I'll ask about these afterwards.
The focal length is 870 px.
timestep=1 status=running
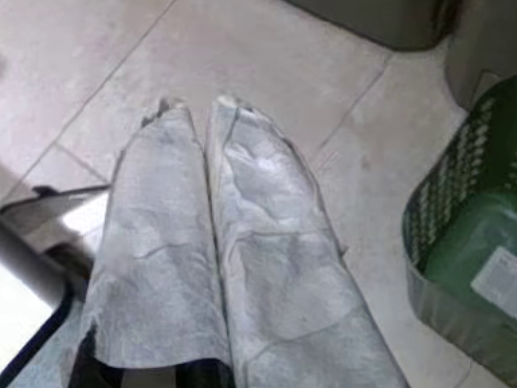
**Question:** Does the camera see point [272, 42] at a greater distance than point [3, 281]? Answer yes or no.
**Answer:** Yes.

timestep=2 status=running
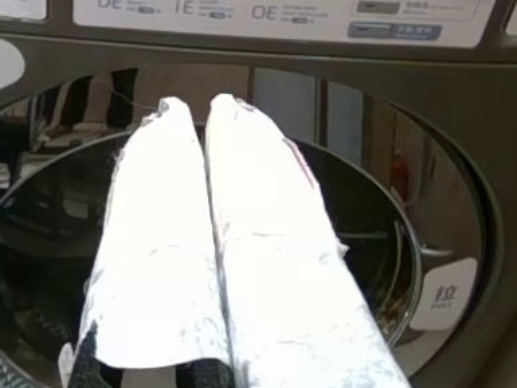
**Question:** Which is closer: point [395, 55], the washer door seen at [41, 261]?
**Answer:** Point [395, 55].

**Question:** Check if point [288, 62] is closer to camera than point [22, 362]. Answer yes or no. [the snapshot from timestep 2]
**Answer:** Yes.

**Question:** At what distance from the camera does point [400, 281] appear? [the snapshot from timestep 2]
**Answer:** 2.8 ft.

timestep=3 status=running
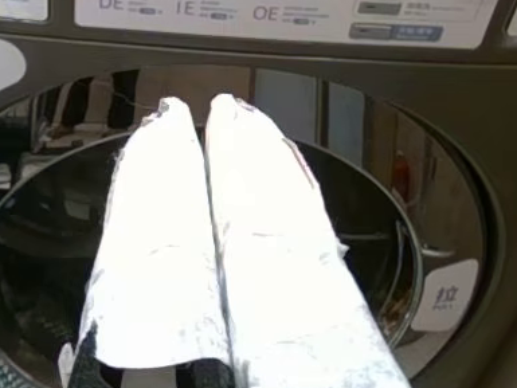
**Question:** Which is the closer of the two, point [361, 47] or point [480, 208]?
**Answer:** Point [361, 47].

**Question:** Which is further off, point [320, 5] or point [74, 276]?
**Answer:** Point [74, 276].

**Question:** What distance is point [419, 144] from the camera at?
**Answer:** 2.3 ft.

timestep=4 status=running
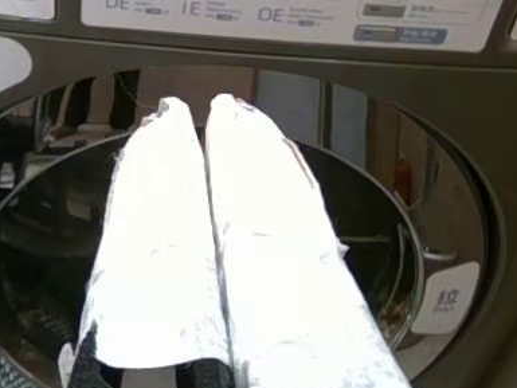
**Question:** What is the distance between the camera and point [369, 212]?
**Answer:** 2.5 ft.

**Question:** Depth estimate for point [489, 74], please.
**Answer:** 2.1 ft.

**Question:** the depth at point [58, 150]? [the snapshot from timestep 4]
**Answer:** 2.2 ft.

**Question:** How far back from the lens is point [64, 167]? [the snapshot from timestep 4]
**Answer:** 2.3 ft.

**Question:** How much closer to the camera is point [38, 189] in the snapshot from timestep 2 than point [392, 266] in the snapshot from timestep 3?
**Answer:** 0.4 ft.

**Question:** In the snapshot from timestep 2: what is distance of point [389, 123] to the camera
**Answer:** 2.2 ft.

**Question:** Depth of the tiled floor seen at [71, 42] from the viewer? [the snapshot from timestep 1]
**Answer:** 4.5 ft.

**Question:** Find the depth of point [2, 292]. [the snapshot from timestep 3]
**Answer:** 2.6 ft.

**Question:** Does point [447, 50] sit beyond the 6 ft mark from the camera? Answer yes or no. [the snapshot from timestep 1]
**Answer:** No.

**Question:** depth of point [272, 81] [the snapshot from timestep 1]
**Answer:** 4.3 ft.

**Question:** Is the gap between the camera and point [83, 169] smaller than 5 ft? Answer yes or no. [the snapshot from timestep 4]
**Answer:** Yes.

